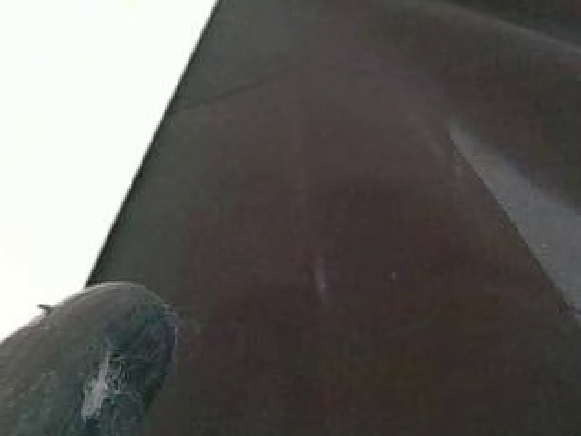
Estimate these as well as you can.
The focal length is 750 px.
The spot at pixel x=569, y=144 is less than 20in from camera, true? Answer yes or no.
Yes
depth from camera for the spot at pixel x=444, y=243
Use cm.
19.2cm
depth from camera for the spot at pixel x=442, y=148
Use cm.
22.9cm
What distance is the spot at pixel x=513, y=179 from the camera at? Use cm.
21.3cm
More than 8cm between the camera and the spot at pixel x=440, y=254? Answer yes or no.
Yes
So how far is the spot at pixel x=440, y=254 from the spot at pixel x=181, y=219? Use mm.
73mm
